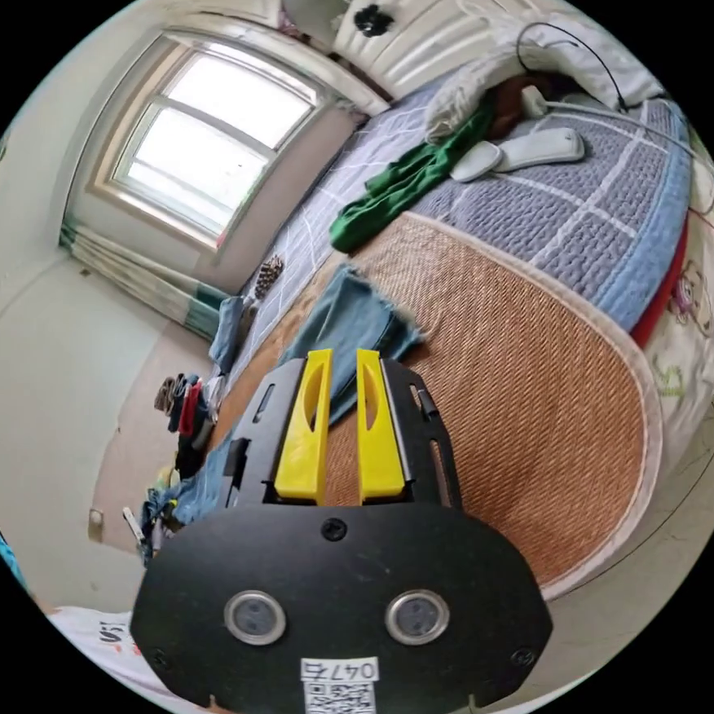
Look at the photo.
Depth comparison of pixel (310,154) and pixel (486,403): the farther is pixel (310,154).
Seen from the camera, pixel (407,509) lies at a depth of 1.9 inches.
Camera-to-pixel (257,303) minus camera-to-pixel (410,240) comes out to 33.6 inches.
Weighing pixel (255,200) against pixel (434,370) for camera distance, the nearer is pixel (434,370).
